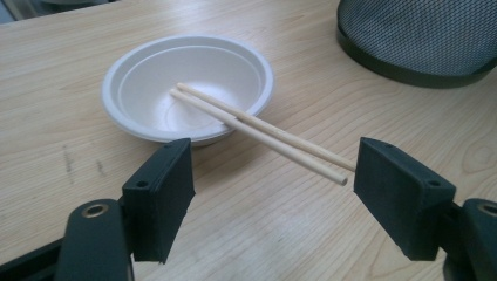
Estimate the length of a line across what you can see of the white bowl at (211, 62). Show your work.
Physical span ~ 12.3 cm
Edges: (102, 85), (271, 93)
Span in the image = sqrt((271 - 102)**2 + (93 - 85)**2) = 169 px
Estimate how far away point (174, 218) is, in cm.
8.1
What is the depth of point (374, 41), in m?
0.28
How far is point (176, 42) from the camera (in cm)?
22.9
